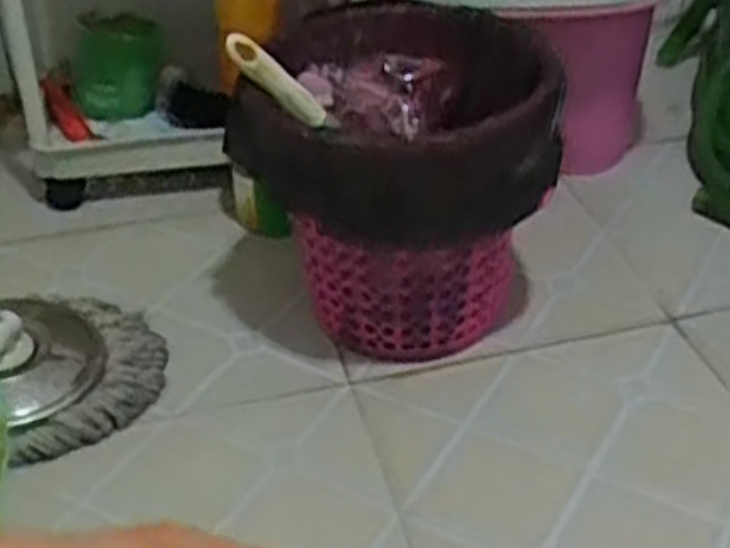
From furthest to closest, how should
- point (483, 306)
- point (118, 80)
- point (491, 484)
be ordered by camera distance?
point (118, 80) > point (483, 306) > point (491, 484)

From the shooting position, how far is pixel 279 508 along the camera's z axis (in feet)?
2.647

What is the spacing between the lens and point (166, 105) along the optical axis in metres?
1.148

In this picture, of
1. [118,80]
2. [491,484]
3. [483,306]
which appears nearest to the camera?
[491,484]

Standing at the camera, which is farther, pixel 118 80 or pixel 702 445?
pixel 118 80

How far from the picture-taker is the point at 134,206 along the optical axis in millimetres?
1073

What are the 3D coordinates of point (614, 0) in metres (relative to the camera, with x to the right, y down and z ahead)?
(0.249, -0.273, 1.052)

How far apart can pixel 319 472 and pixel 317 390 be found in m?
0.072

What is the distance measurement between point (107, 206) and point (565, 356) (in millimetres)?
492

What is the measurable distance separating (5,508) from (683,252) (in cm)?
62.0

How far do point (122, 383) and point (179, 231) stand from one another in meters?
0.251

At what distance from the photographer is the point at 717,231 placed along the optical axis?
3.281 feet

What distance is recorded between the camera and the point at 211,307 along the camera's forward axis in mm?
923

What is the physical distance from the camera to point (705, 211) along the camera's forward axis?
102.3 cm

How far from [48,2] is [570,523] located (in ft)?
2.587

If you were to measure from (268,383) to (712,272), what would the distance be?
41.7 cm

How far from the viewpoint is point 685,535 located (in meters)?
0.736

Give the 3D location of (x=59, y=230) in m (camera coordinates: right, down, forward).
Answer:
(-0.302, -0.043, 1.048)

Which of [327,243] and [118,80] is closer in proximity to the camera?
[327,243]

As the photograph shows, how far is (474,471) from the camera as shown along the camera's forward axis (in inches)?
30.67

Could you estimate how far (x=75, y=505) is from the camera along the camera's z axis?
77.9cm

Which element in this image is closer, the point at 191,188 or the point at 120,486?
the point at 120,486

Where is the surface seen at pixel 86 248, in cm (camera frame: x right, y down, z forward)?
(-27.0, -2.4, 102.7)
